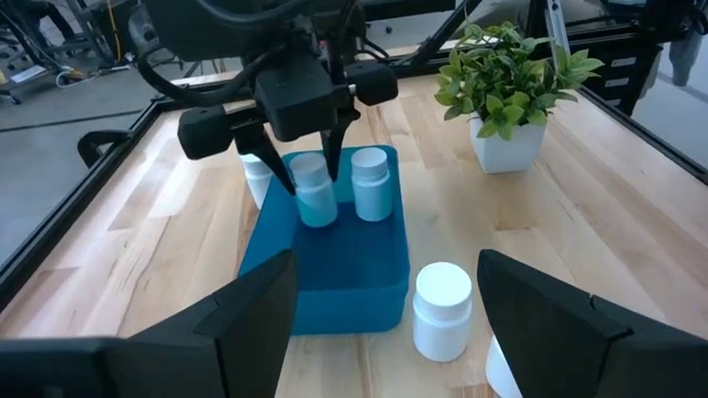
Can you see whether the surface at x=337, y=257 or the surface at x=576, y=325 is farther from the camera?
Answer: surface at x=337, y=257
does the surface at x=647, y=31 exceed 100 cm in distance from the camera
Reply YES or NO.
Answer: NO.
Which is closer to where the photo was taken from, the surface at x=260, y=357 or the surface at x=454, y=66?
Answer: surface at x=260, y=357
